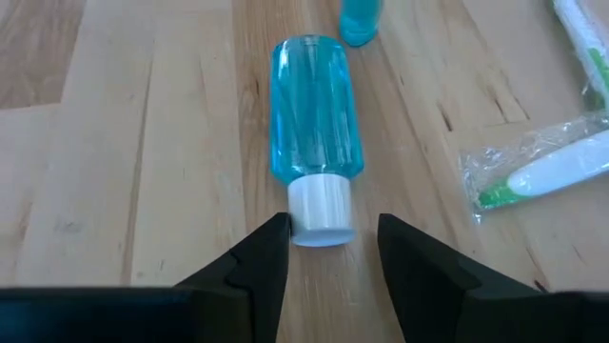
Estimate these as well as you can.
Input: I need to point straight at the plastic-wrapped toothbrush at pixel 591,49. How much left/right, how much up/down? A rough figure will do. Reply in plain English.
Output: Shift 5 inches to the right and 2 inches up.
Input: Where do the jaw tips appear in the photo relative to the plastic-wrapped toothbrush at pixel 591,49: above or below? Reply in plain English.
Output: The jaw tips appear below the plastic-wrapped toothbrush at pixel 591,49 in the photo.
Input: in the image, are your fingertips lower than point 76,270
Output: No.
